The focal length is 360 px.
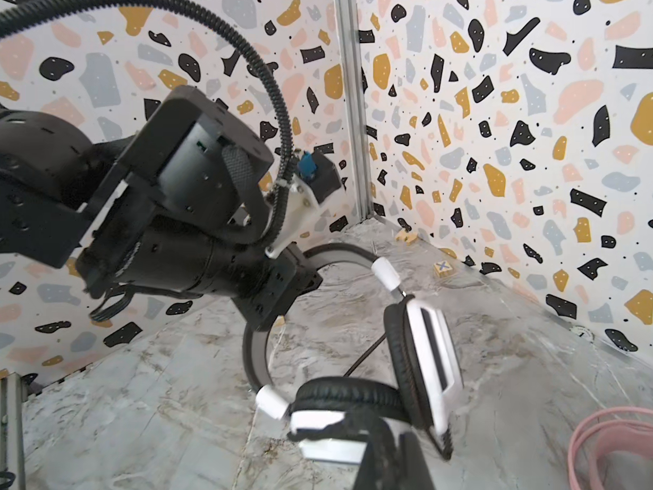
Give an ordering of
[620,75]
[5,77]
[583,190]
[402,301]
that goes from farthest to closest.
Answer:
[5,77]
[583,190]
[620,75]
[402,301]

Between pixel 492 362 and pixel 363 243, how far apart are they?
0.396m

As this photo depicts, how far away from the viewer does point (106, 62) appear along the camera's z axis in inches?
23.96

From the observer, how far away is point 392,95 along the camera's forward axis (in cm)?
73.7

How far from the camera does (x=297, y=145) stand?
812 millimetres

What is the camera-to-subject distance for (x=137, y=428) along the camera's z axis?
21.91 inches

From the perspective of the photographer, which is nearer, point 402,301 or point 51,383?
point 402,301

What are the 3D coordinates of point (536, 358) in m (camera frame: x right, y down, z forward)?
(0.329, 0.167, 0.506)

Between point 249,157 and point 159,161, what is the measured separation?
0.049 meters

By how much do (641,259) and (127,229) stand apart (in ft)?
1.969

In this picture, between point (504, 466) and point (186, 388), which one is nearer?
point (504, 466)

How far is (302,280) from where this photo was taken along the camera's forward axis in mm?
319

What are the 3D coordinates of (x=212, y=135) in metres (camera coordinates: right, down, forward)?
(-0.065, -0.061, 0.229)

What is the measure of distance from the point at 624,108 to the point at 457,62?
273 mm

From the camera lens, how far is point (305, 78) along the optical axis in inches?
30.08

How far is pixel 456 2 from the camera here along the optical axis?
1.776 feet

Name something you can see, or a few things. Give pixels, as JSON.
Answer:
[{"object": "headband", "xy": [252, 352]}]

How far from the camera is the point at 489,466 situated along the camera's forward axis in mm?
408
